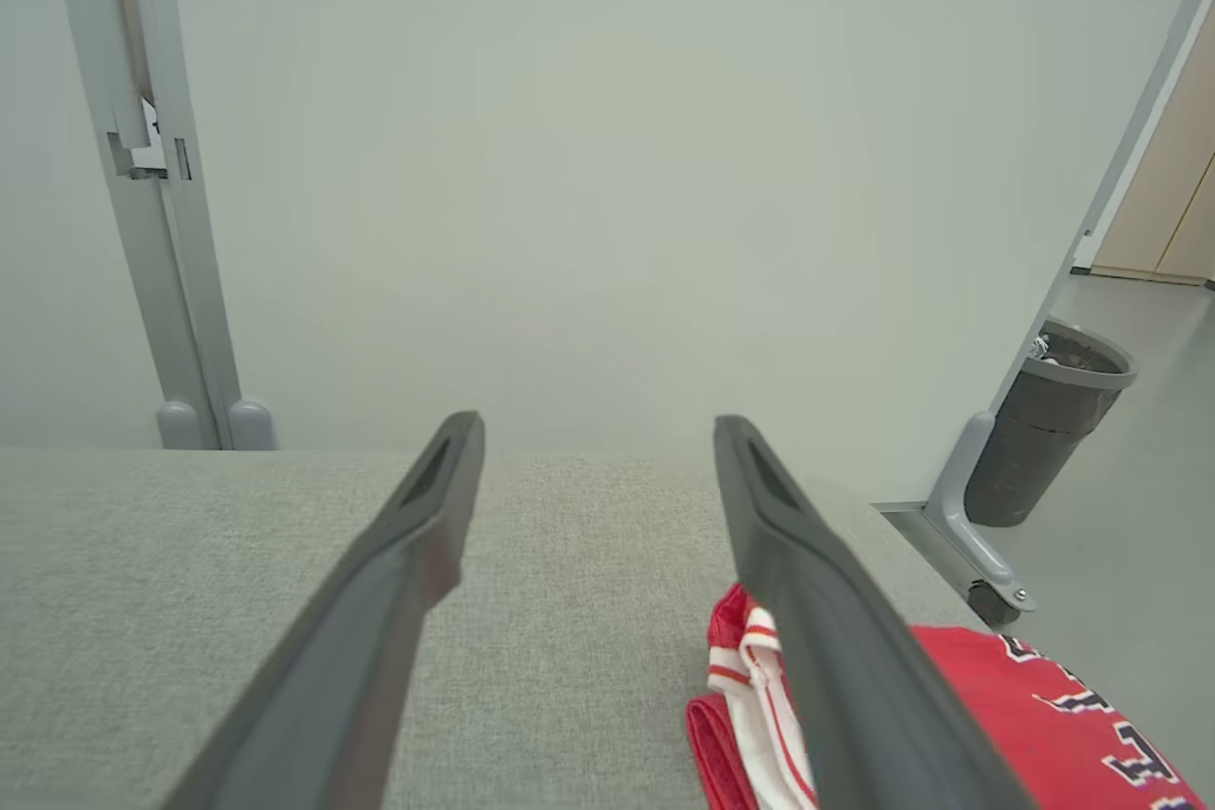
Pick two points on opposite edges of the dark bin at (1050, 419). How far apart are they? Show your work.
Actual span ≈ 35.5 cm
Opposite edges: (992, 525), (1097, 336)
Apparent span = √((1097 − 992)² + (525 − 336)²) = 216 px
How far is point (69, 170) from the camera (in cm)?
48.7
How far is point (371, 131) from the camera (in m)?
0.514
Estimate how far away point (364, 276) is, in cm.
57.3
